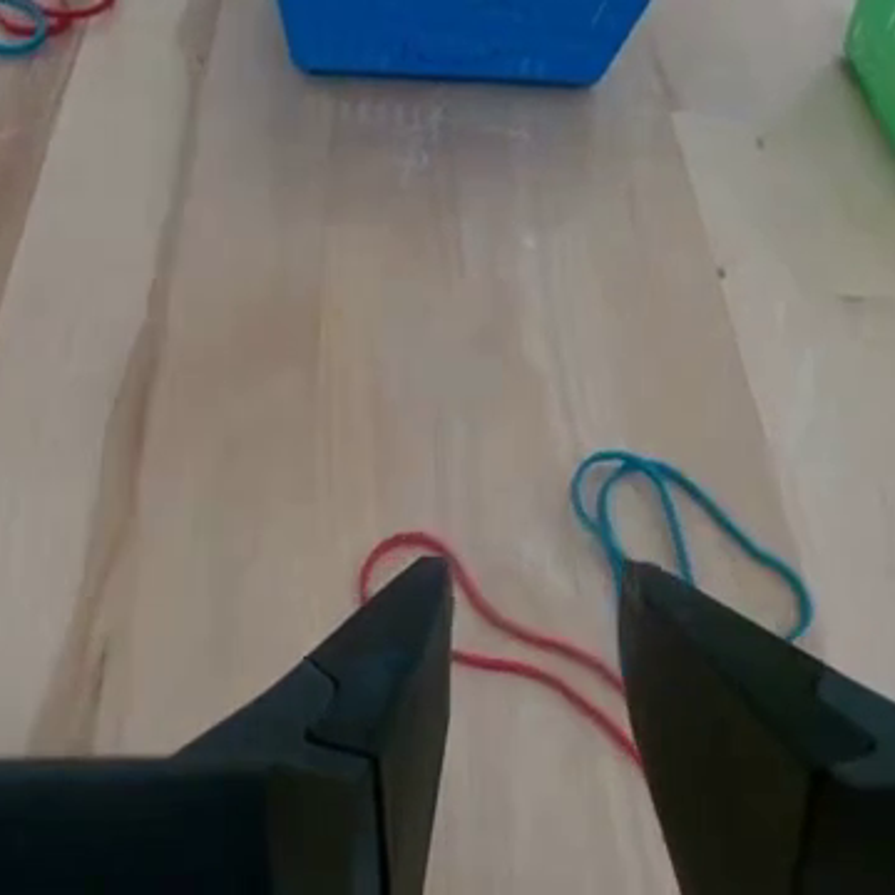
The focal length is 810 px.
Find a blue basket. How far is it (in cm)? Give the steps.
Position in the image: (530, 41)
Endpoints: (289, 43), (620, 43)
Apparent size = 620 - 289 = 331 px
Physical size: about 12.6 cm
Distance = focal length * physical size / apparent size = 810 * 12.6 / 331 = 30.8 cm
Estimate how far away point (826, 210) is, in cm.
32.1
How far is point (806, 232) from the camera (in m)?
0.312
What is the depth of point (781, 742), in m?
0.064
